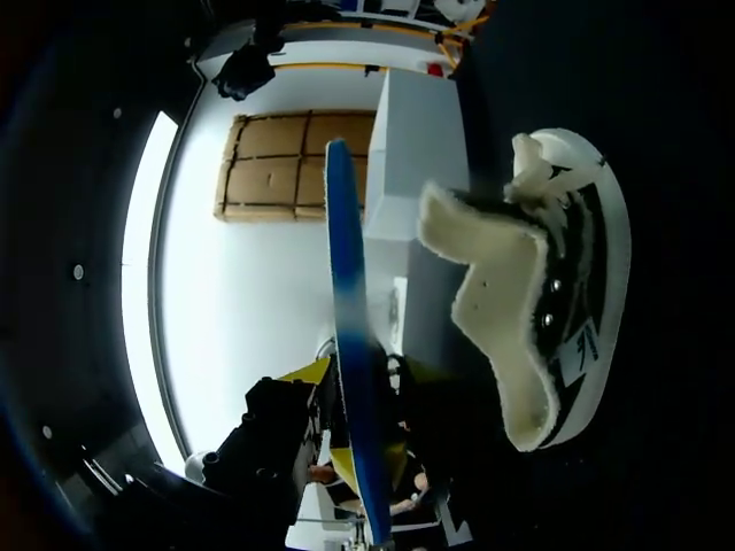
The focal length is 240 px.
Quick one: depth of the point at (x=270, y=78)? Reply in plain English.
Around 0.94 metres.
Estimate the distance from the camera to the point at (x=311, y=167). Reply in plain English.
Roughly 1.38 metres.
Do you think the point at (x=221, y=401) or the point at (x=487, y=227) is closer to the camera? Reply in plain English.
Going with the point at (x=487, y=227).
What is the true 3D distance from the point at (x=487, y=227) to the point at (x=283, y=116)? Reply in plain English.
Roughly 1.77 metres in a straight line.
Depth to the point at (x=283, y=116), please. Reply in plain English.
Depth: 1.38 metres.
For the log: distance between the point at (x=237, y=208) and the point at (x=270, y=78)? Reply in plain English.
They're about 0.84 metres apart.
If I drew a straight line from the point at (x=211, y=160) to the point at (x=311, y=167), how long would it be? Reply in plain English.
My estimate is 0.86 metres.
